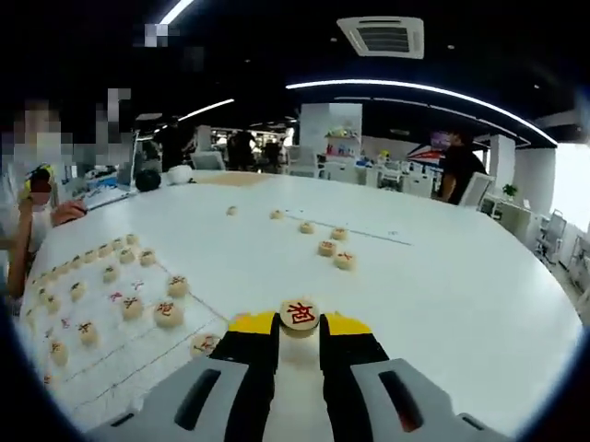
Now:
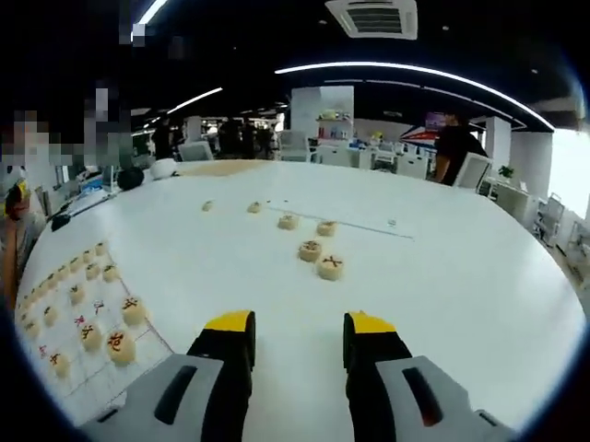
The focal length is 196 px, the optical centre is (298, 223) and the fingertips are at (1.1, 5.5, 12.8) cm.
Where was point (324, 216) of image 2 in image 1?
[336, 225]
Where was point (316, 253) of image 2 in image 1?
[332, 251]
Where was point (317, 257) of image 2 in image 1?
[333, 254]
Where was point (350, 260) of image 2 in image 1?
[361, 259]
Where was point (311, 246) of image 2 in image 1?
[327, 245]
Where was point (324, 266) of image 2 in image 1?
[339, 261]
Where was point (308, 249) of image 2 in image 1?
[325, 246]
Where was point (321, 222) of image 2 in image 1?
[334, 229]
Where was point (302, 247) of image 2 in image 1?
[320, 245]
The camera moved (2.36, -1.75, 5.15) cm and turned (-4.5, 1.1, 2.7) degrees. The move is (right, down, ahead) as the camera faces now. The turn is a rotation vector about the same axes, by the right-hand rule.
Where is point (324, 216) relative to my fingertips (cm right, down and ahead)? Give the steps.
In image 1: (336, 225)
Lens distortion: small
Without the rotation = (336, 225) rotated by (4.5, -1.1, -2.7) degrees = (332, 208)
Parallax in x = 332 - 324 = 8 px, too small to triangulate
Depth ≈ 32.0 cm
Right of the camera ≈ 4.4 cm
Down from the camera ≈ -1.1 cm
Offset = (right, down, depth) - fingertips = (4.4, -1.1, 32.0) - (1.1, 5.5, 12.8) = (3.3, -6.6, 19.2) cm
If I closed now, would that point be between the fingertips? no
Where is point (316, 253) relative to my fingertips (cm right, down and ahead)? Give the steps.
In image 1: (332, 251)
Lens distortion: small
Without the rotation = (332, 251) rotated by (4.5, -1.1, -2.7) degrees = (329, 234)
Parallax in y = 234 - 253 = -19 px
Pixels from centre = 234 - 223 = 11 px
Depth = (focal length * move down - pixels from centre * move ahead) / parallax = (196 * (-1.75) - 11 * 5.15) / (-19) = (-343 - 56.65) / (-19) = -399.65 / (-19) = 21.0 cm
Right of the camera = (x - centre x) * depth / focal length = (316 - 298) * 21.0 / 196 = 1.9 cm
Down from the camera = (y - centre y) * depth / focal length = (253 - 223) * 21.0 / 196 = 3.2 cm
Offset = (right, down, depth) - fingertips = (1.9, 3.2, 21.0) - (1.1, 5.5, 12.8) = (0.8, -2.3, 8.2) cm
If I closed now, would that point be between the fingertips? no
